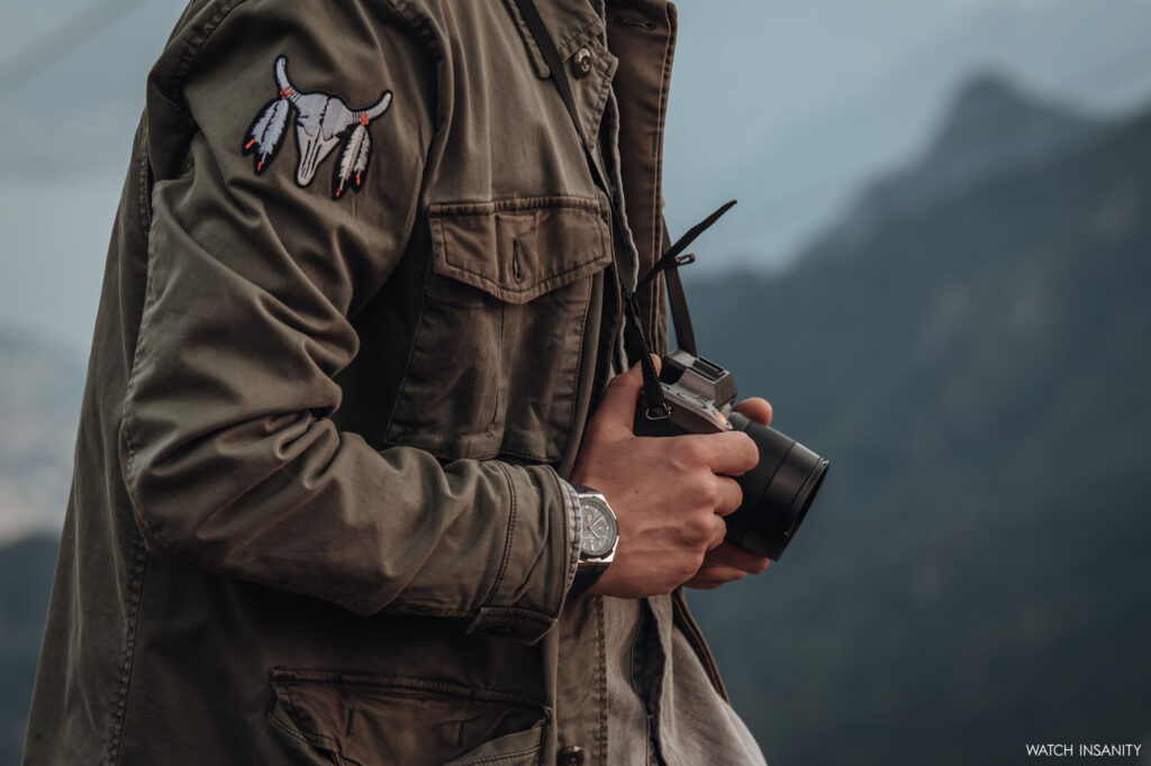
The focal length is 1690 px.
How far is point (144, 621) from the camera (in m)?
0.959
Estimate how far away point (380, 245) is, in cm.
93.5
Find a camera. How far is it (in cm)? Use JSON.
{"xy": [761, 483], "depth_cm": 107.6}
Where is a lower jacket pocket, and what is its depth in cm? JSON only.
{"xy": [404, 719], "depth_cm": 98.3}
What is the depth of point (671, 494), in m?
1.018
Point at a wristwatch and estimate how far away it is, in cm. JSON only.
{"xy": [594, 538], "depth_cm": 98.6}
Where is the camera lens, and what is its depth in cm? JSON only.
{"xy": [773, 490], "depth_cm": 107.6}
